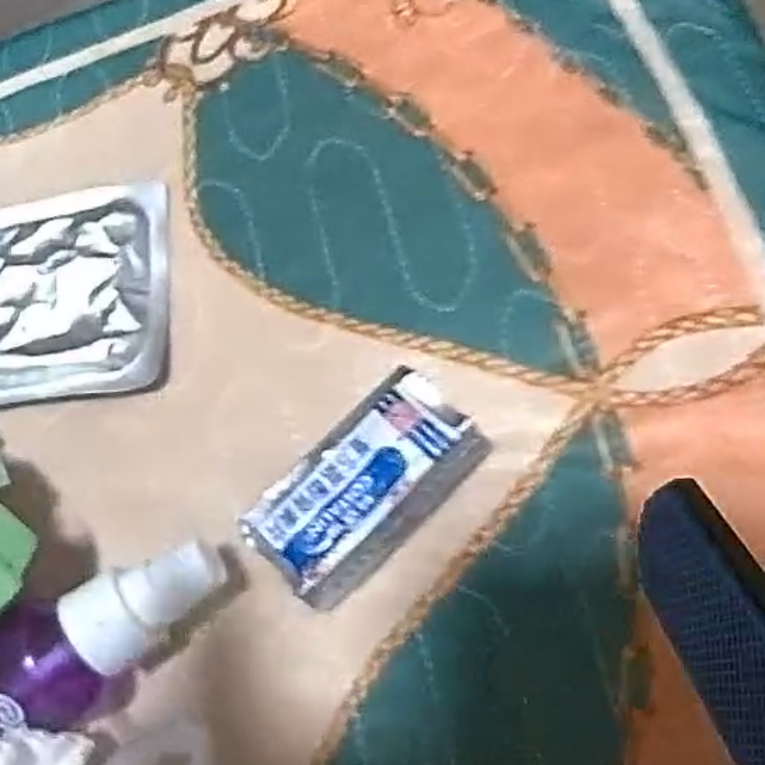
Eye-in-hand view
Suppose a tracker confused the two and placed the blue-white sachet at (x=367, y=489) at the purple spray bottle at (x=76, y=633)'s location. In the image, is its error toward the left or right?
Left
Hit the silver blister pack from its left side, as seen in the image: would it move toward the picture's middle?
Yes
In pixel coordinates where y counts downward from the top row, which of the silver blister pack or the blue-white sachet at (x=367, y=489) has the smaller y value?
The silver blister pack
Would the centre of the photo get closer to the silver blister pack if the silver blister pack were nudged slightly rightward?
Yes
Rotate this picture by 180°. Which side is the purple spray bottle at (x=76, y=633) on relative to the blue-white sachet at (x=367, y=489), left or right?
Right
